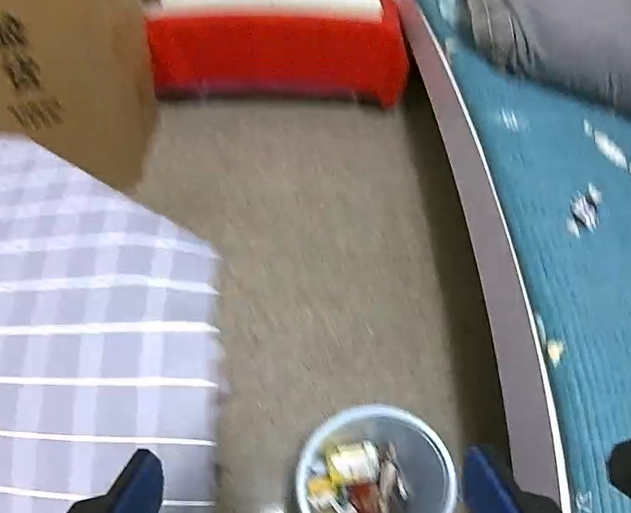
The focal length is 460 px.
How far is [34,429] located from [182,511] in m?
0.101

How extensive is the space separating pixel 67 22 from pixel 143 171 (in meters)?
0.554

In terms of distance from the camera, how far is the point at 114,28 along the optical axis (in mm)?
904

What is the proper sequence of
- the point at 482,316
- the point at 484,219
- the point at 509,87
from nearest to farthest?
the point at 484,219 < the point at 509,87 < the point at 482,316

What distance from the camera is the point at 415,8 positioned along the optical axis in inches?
50.00

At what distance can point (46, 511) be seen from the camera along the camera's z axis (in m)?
0.191

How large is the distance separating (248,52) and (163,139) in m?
0.374

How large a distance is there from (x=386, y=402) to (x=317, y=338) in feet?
0.698

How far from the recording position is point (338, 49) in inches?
51.26

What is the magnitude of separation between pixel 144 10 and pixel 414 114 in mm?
949

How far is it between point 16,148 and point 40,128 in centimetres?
84.8

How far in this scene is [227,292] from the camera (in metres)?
1.083

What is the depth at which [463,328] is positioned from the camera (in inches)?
42.86

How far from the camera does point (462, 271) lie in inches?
46.67

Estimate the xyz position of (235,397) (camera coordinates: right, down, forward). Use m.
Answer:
(-0.170, 0.296, 0.938)

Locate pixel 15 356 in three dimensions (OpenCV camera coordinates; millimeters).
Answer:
(-188, 55, 239)

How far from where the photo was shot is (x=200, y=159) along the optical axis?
1.328 m

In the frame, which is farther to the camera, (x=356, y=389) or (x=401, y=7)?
(x=401, y=7)

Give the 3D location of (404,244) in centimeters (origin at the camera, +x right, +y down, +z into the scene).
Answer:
(23.5, -3.4, 121.6)

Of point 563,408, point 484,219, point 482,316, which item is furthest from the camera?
point 482,316

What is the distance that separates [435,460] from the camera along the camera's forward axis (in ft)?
2.215

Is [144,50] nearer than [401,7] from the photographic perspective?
Yes

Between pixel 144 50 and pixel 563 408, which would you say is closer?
pixel 563 408
